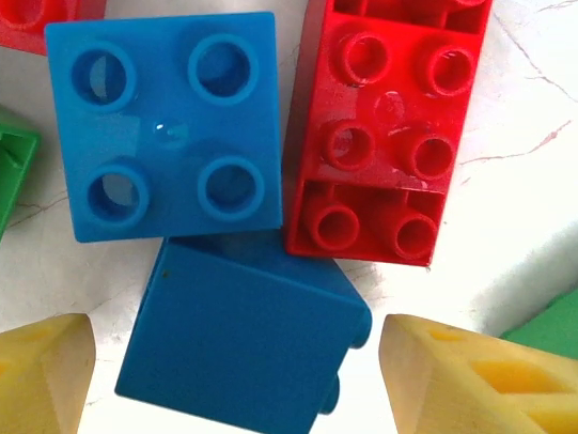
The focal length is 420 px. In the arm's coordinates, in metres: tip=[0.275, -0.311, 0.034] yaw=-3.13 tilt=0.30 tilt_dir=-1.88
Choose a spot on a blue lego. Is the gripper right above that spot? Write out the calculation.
Blue lego: pixel (246, 327)
Spot straight below the gripper: (237, 337)
Gap right in the picture ≈ 0.000 m
Gap up in the picture ≈ 0.012 m
Picture right, in the arm's axes = (cos(yaw), sin(yaw)) = (cos(-3.13), sin(-3.13)) = (-1.000, -0.012)
Picture up, in the arm's axes = (-sin(yaw), cos(yaw)) = (0.012, -1.000)
Move = gap right · picture right + gap up · picture up = 0.000 · (-1.000, -0.012) + 0.012 · (0.012, -1.000) = (0.000, -0.012) m
Target = tip + move = (0.275, -0.311) + (0.000, -0.012) = (0.275, -0.323) m
Length of the move = √(0.000² + (-0.012)²) = 0.012 m
Lined up (within 0.02 m)? 0.012 < 0.02, so yes
